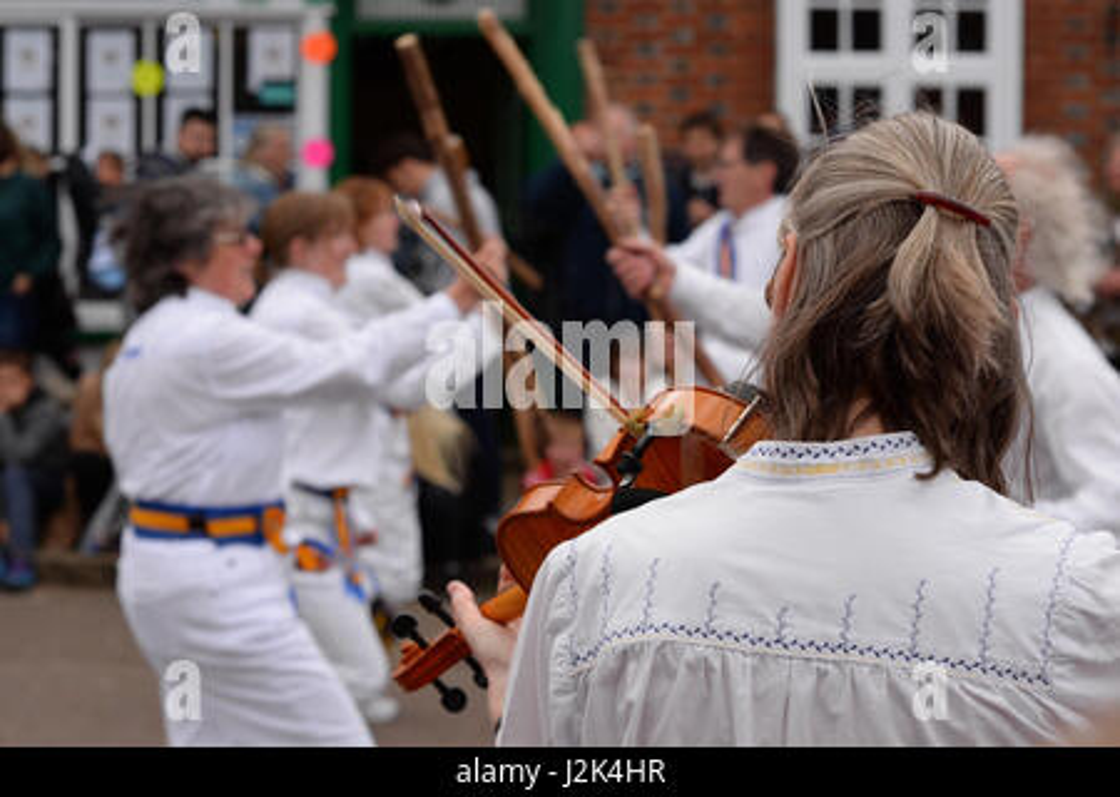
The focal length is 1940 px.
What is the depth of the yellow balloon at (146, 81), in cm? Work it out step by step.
Opposite edges: (146, 59), (146, 98)
Physical size ≈ 21.6 cm
Apparent size = 98 − 59 = 39 px
Distance = focal length × physical size ÷ apparent size = 1940 × 21.6 ÷ 39 = 1074.5 cm
